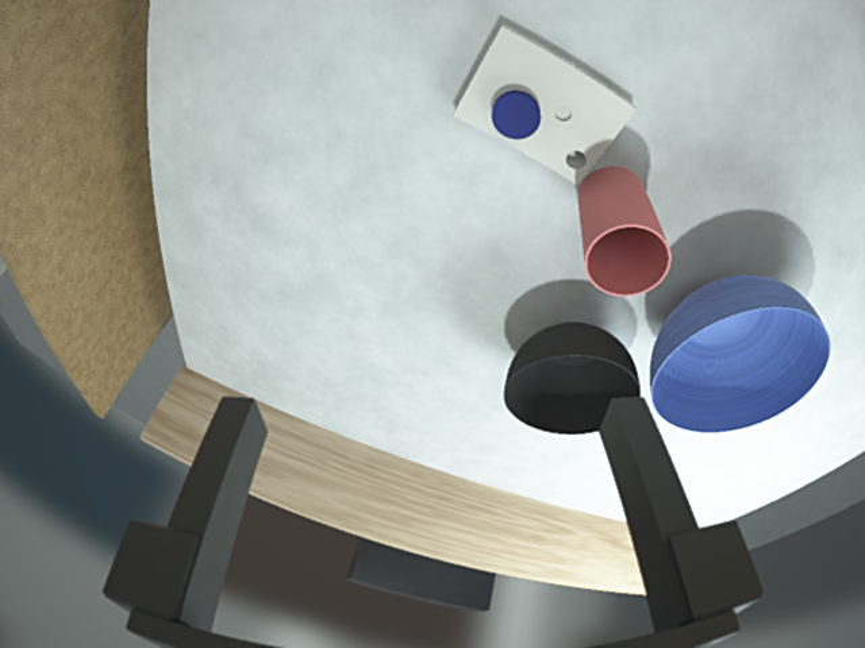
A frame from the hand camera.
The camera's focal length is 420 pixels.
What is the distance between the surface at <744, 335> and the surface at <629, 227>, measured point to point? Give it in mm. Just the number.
222
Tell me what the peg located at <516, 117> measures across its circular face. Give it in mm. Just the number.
38
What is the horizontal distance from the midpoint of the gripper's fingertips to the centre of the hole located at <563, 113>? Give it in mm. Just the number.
49
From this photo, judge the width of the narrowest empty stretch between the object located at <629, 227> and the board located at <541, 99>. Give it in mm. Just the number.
7
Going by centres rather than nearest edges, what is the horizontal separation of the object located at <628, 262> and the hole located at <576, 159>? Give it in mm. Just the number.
57
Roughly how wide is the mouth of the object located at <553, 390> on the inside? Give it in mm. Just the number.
149
